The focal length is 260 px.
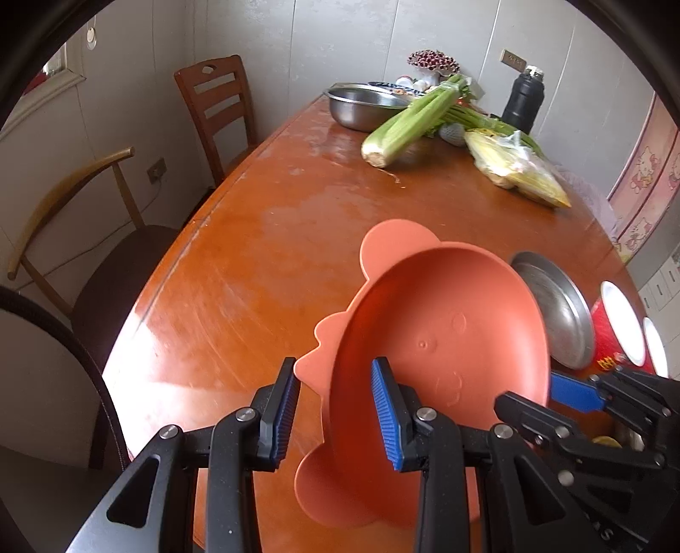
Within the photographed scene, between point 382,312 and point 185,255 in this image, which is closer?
point 382,312

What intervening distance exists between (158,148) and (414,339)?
1.173m

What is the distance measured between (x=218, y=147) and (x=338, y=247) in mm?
1209

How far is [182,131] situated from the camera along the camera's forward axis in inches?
33.35

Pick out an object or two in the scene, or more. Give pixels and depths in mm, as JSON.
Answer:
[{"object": "slatted brown wooden chair", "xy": [217, 106], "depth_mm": 757}]

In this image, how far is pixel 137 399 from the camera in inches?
5.14

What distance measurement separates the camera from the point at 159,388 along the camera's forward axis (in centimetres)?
13.9

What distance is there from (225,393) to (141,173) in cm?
104.0

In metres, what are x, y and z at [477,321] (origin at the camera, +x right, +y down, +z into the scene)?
(0.086, 0.015, 0.143)

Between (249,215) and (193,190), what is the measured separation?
1132mm

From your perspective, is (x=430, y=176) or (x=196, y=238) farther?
(x=430, y=176)

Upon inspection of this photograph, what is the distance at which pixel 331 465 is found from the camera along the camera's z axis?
94mm

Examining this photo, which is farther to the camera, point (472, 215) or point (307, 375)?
point (472, 215)

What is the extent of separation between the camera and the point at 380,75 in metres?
0.764

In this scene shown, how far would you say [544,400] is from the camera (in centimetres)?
11.1

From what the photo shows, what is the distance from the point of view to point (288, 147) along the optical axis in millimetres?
340

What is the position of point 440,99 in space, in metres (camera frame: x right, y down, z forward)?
(0.177, -0.338, 0.323)

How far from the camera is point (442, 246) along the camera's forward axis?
13.2 centimetres
